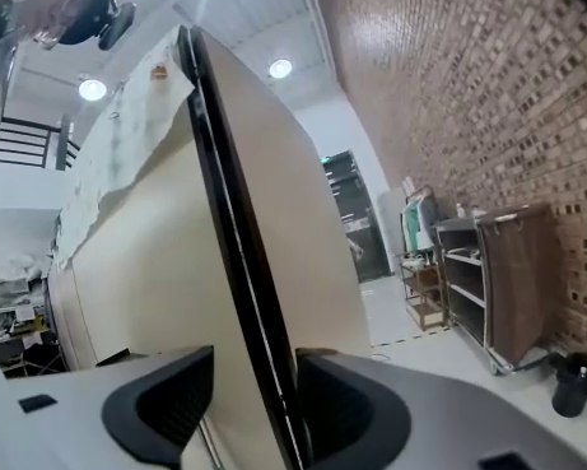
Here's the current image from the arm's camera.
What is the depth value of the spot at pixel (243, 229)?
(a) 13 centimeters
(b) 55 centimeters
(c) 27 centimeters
(c) 27 centimeters
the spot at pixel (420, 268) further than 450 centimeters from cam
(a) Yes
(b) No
(b) No
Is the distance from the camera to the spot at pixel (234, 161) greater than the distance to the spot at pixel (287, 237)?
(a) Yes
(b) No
(b) No
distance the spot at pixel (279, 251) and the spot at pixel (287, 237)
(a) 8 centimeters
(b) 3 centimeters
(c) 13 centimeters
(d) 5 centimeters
(d) 5 centimeters
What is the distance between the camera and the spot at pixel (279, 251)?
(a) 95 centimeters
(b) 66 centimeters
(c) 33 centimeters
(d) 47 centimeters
(c) 33 centimeters
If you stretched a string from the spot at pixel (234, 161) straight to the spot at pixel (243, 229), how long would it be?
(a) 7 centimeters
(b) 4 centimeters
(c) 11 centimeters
(c) 11 centimeters
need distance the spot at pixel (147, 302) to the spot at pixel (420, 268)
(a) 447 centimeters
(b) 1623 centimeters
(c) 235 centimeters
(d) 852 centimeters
(c) 235 centimeters
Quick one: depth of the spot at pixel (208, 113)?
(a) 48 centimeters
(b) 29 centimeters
(b) 29 centimeters
